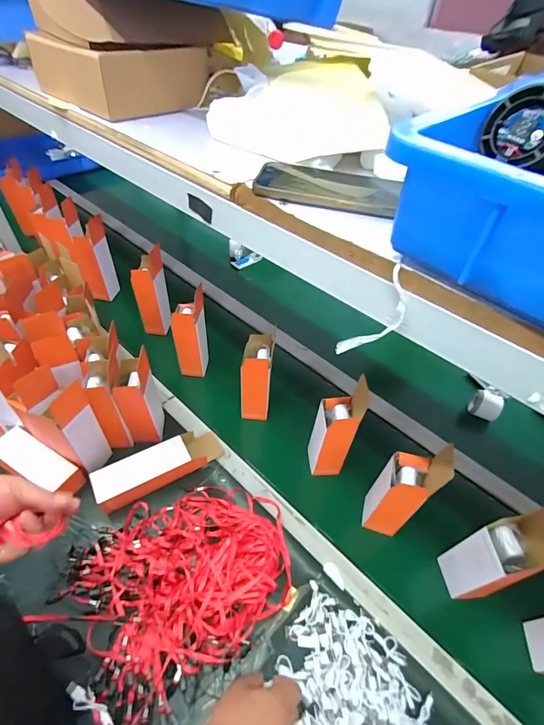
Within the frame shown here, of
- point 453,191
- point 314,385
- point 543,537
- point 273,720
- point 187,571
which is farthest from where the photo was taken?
point 314,385

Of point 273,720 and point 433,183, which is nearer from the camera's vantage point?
point 433,183

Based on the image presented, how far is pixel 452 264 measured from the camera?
0.817 ft

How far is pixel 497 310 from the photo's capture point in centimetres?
25.0

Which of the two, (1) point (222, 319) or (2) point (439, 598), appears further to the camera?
(1) point (222, 319)

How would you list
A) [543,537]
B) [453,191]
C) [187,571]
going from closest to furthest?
[453,191] → [543,537] → [187,571]

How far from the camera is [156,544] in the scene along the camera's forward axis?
0.612m

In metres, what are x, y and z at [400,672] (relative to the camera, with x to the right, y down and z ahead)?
(0.182, 0.446, 0.530)

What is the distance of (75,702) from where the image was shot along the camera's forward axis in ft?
1.578

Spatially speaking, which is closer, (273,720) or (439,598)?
(273,720)

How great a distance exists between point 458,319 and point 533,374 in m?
0.060

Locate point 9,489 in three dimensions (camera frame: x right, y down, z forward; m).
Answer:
(-0.276, 0.134, 0.375)

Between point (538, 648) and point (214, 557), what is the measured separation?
0.494 meters

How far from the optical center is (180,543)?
611mm

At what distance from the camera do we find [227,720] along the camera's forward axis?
0.414 meters

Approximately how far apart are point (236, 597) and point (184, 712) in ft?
0.486

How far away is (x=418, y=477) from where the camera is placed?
0.578 meters

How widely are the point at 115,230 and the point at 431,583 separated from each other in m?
1.408

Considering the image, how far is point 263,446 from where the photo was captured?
90.8 cm

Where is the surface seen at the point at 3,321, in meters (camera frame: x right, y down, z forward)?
(-0.526, -0.079, 0.702)

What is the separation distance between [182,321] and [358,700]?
0.685 metres

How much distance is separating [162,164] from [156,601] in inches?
23.45

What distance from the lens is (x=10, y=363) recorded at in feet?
2.122
